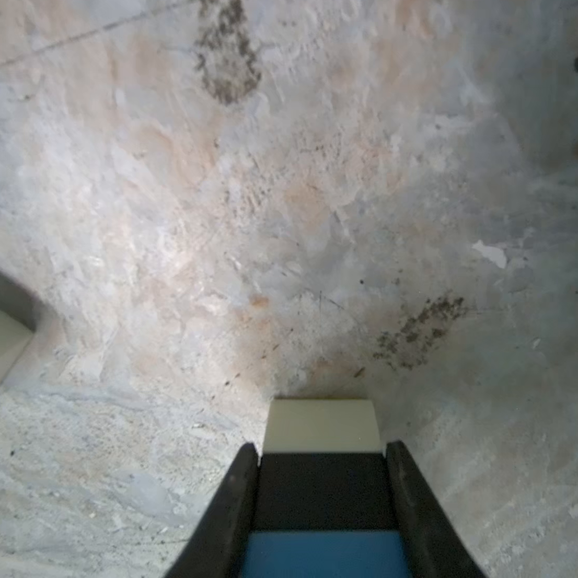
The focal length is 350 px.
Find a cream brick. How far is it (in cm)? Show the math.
Location: (321, 422)
Opposite edges: (266, 426), (377, 425)
Size in pixels = √((377 - 266)² + (426 - 425)²) = 111 px
Physical size ≈ 3.1 cm
Distance from the camera = focal length · physical size / size in pixels = 350 · 3.1 / 111 = 9.8 cm
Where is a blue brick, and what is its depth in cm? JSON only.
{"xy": [324, 553], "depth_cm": 6.7}
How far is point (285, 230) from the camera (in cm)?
9.7
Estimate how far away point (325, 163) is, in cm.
9.2
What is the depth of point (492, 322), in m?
0.105
